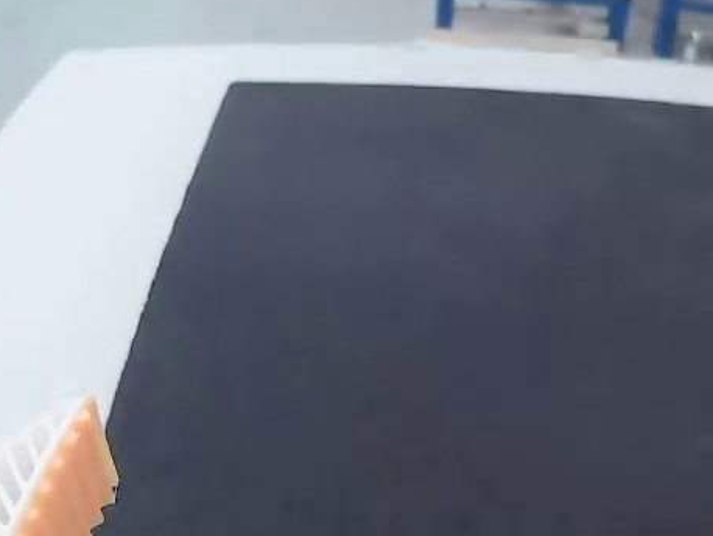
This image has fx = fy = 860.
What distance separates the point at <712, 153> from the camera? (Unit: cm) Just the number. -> 84.5
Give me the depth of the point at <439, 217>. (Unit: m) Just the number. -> 0.724
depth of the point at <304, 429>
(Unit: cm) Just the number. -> 52.1
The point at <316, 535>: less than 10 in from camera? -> no
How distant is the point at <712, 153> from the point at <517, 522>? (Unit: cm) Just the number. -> 54.8
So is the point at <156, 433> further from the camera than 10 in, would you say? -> yes
